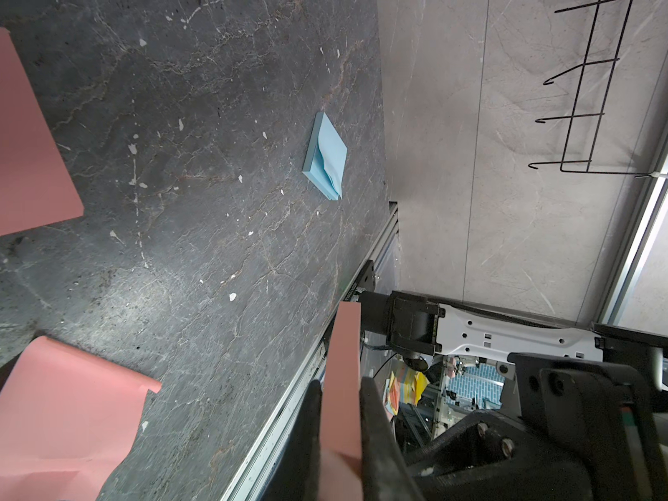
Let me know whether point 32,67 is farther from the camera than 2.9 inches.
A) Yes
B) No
A) Yes
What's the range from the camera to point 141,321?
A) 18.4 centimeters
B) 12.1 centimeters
A) 18.4 centimeters
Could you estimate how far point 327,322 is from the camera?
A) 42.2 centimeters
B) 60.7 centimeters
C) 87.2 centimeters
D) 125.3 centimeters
A) 42.2 centimeters
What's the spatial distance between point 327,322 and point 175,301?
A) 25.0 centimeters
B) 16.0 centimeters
A) 25.0 centimeters
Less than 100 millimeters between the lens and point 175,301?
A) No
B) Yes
A) No
